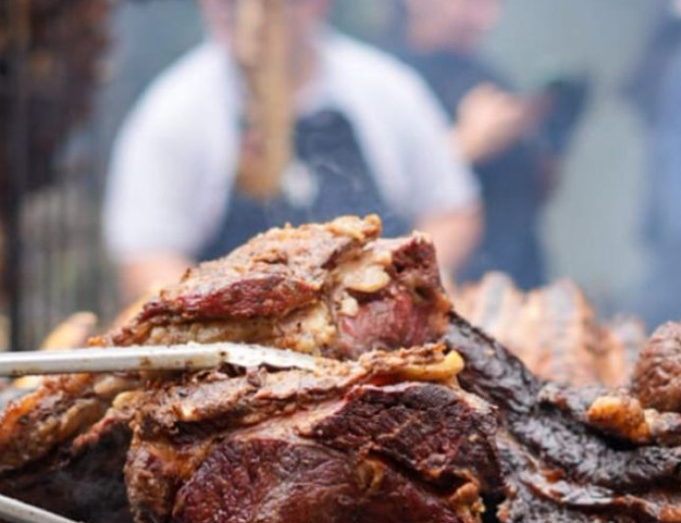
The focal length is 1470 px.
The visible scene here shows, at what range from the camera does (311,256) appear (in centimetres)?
237

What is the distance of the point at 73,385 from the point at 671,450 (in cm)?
99

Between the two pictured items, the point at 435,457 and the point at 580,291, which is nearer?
the point at 435,457

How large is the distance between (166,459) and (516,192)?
915cm

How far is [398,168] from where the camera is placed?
9.91 metres

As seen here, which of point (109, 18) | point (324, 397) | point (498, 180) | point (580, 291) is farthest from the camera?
point (498, 180)

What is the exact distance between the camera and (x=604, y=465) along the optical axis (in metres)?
2.40

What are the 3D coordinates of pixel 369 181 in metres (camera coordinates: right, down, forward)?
(0.18, -0.51, 9.37)

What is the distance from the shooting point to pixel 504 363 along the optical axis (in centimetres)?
256

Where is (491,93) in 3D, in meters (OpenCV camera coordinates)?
(1.17, -1.31, 11.44)

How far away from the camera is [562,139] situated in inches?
456

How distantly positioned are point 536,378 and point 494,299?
4.02ft

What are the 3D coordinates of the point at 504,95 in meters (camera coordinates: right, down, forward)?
(1.29, -1.30, 11.50)

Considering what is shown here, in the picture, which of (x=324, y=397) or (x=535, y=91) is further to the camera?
(x=535, y=91)

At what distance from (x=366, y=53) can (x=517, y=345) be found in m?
8.09

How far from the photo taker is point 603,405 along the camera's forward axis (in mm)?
2391

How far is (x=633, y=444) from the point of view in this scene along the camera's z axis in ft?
7.93

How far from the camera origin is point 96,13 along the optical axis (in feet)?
26.4

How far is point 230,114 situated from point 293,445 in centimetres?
825

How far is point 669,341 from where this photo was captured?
250 centimetres

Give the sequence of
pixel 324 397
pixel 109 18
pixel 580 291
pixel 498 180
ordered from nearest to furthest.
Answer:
pixel 324 397
pixel 580 291
pixel 109 18
pixel 498 180

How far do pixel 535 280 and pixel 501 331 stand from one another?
295 inches
